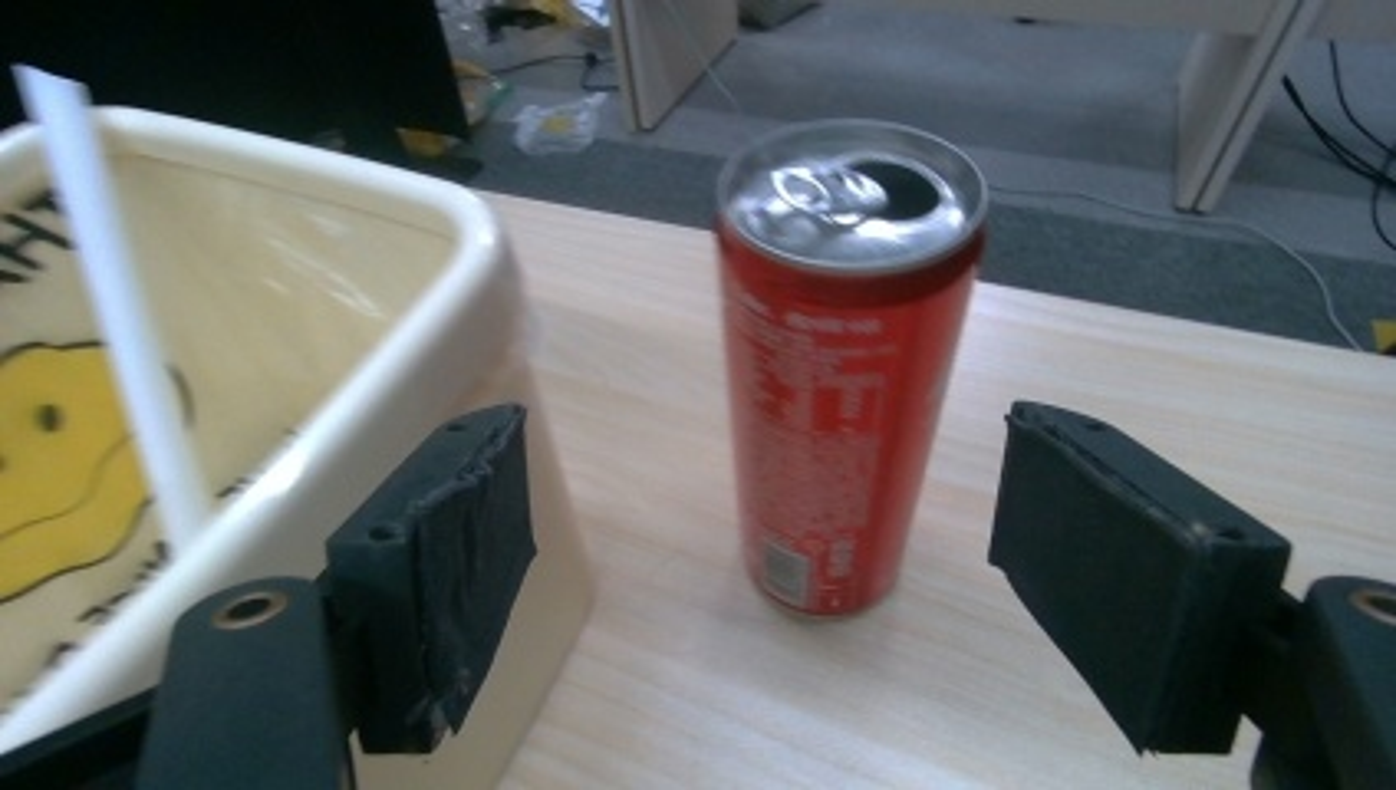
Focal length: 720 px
Input: How wide should I open the fingers to get around the can? (in cm)
Output: 5.0 cm
Input: How far is the square cream plastic tub near x=327, y=264 from the can near x=851, y=195? (in cm)
Output: 14.2 cm
Input: Of the two, the can and the square cream plastic tub, which is closest to the camera?
Output: the can
